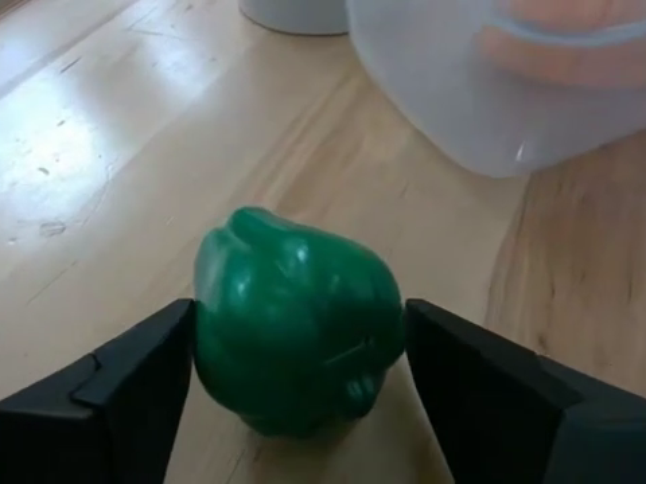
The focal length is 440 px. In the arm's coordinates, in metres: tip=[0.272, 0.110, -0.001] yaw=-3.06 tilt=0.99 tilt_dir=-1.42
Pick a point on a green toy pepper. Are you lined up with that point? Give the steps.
Green toy pepper: at (299, 303)
Spot straight below the gripper: (308, 322)
Offset right in the image ~ -0.002 m
Offset up in the image ~ -0.009 m, ignoring height (the point only appears above the landing spot because of the viewpoint)
Image right, in the arm's axes = (cos(yaw), sin(yaw)) = (cos(-3.06), sin(-3.06)) = (-0.997, -0.082)
Image up, in the arm's axes = (-sin(yaw), cos(yaw)) = (0.082, -0.997)
Move = offset right * image right + offset up * image up = -0.002 * (-0.997, -0.082) + (-0.009) * (0.082, -0.997) = (0.001, 0.009) m
Goal = tip + move = (0.272, 0.110) + (0.001, 0.009) = (0.273, 0.119) m
Distance to move = sqrt(0.001**2 + 0.009**2) = 0.009 m
Lined up (within 0.02 m)? 0.009 < 0.02, so yes
